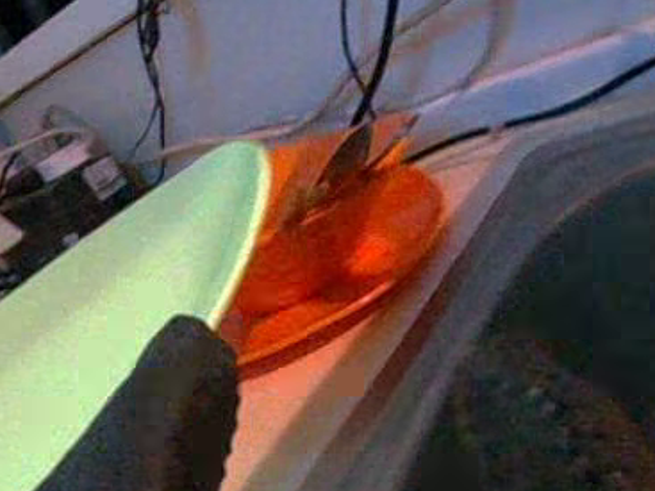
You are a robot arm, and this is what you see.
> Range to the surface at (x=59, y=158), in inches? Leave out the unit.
27.1
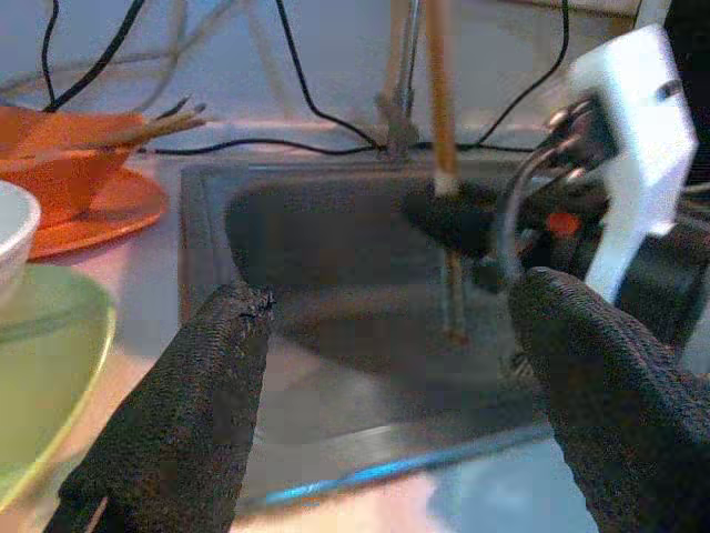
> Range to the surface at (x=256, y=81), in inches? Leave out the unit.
20.7
